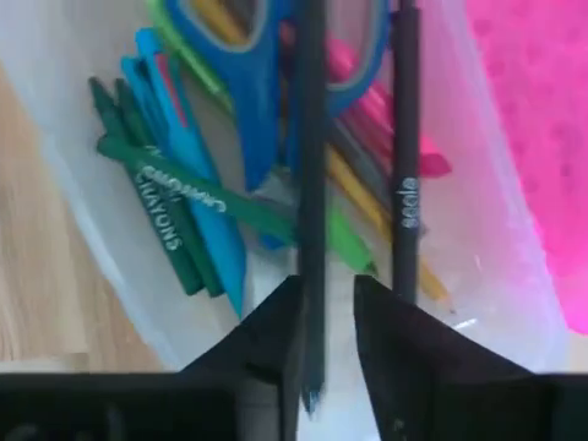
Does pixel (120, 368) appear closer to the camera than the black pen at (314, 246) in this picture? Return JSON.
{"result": false}
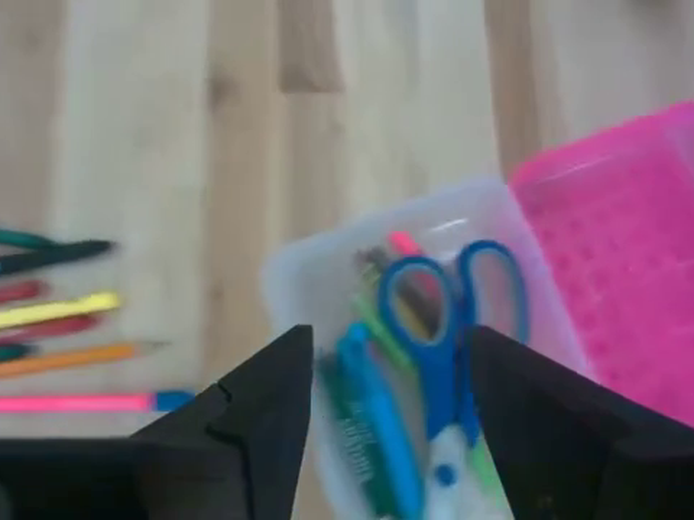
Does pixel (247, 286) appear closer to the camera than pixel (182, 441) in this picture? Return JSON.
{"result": false}
